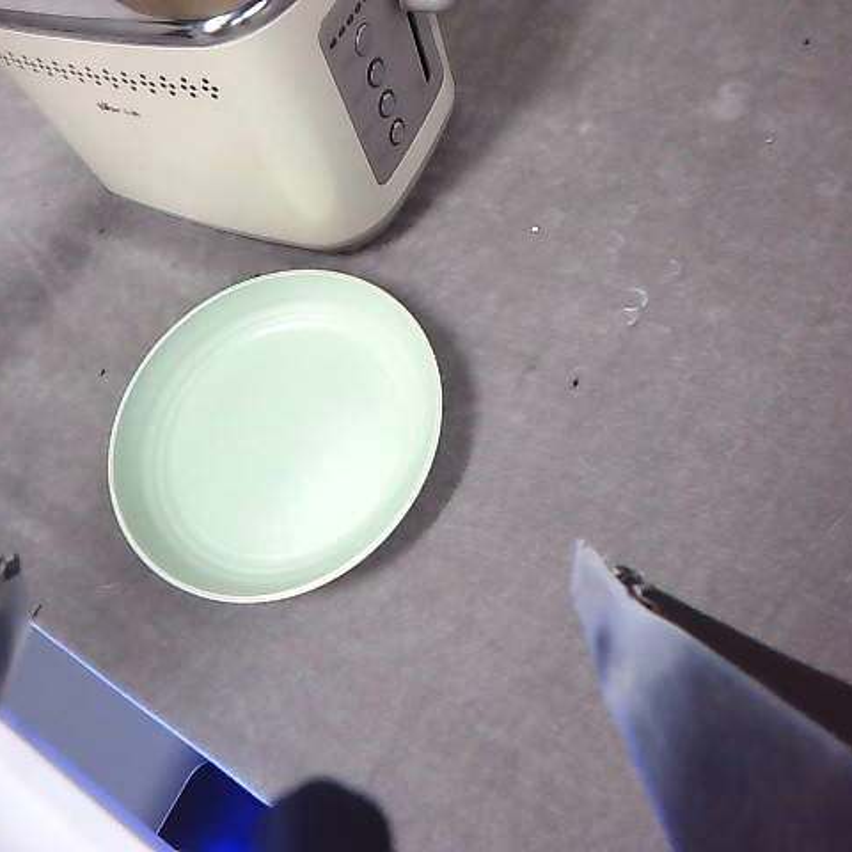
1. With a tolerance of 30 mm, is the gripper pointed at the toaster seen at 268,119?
no
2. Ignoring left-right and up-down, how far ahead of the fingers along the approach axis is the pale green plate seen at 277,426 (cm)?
That'd be 31.3 cm.
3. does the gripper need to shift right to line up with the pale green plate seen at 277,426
no
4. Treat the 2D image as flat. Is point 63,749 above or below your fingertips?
Point 63,749 appears below the fingertips in the 2D image.
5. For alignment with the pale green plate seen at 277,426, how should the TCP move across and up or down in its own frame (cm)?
Move 1.7 cm left and 9.6 cm down.
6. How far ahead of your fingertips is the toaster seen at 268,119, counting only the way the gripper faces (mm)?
298 mm forward.
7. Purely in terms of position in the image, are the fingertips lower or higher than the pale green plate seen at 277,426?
The fingertips are lower in the image.
